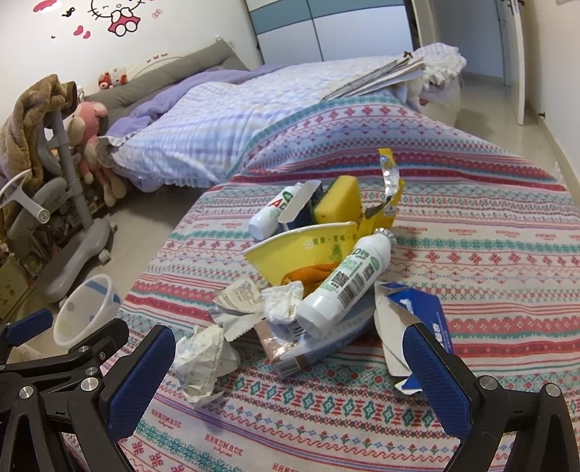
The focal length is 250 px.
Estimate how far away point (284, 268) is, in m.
0.269
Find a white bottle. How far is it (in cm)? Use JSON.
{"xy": [327, 305], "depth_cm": 18.2}
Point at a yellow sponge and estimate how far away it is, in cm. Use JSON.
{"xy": [341, 205], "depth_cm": 29.8}
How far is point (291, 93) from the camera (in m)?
0.638
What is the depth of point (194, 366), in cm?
20.4
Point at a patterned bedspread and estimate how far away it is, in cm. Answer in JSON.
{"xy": [486, 230], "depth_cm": 28.6}
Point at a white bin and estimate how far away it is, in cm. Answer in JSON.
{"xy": [95, 302], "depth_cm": 45.2}
